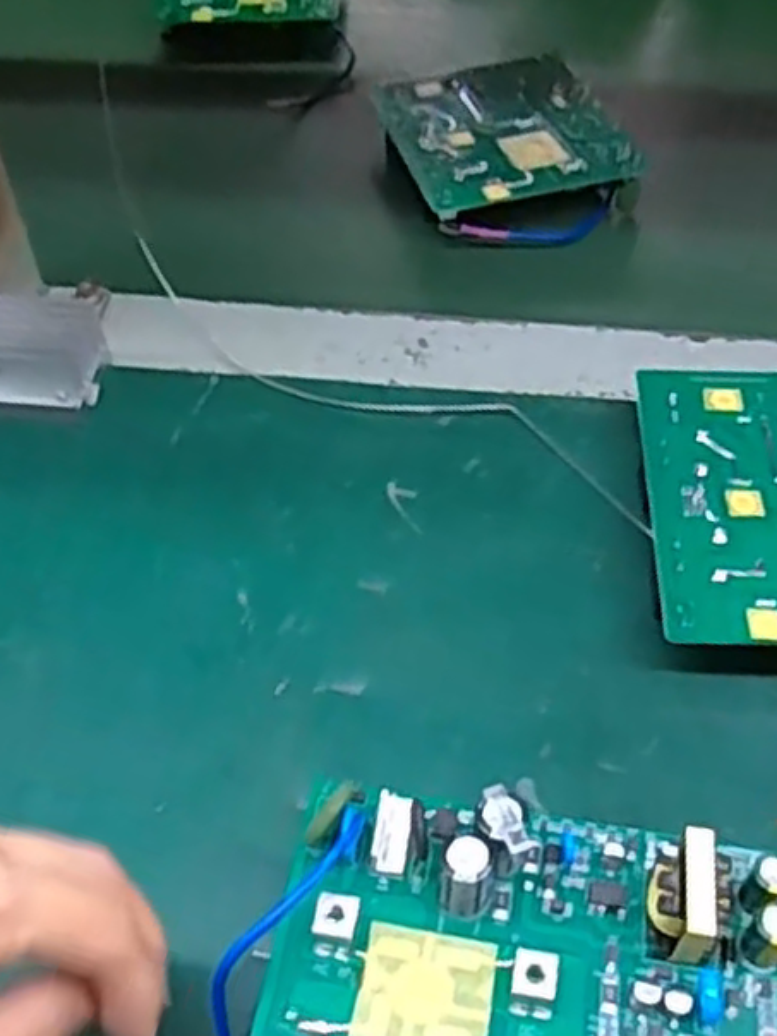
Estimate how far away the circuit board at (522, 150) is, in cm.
58.2
